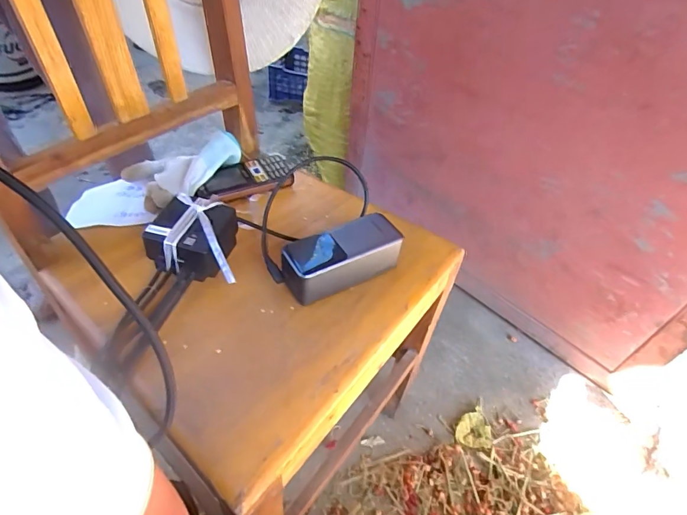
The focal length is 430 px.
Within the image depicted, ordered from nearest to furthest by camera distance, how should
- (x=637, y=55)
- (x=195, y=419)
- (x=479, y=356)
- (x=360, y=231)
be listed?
1. (x=195, y=419)
2. (x=360, y=231)
3. (x=637, y=55)
4. (x=479, y=356)

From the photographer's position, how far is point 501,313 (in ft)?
3.178

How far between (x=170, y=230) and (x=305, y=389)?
8.58 inches

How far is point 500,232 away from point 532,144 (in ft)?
0.637

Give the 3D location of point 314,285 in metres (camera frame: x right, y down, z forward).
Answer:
(-0.030, 0.029, 0.446)

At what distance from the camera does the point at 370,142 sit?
1001 mm

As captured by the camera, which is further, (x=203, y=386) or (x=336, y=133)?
(x=336, y=133)

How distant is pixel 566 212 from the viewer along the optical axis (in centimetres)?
74.5

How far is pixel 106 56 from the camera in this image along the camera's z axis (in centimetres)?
46.8

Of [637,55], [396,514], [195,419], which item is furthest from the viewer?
[396,514]

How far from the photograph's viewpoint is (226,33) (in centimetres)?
58.5

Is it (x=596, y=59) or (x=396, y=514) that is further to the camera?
(x=396, y=514)

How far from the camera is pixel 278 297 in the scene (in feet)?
1.530

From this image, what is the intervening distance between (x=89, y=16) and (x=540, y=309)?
872mm

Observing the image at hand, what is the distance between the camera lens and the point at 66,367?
228 millimetres

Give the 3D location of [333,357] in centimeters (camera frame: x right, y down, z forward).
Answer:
(-1.0, 9.8, 42.4)

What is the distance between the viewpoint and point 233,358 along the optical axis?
41.3cm

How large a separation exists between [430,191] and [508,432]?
0.511m

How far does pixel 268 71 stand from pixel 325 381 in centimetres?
154.6

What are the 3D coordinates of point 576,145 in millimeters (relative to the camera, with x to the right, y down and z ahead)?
(366, -176, 681)

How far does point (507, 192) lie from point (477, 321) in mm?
321

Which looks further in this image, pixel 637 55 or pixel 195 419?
pixel 637 55

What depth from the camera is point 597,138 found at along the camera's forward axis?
652mm
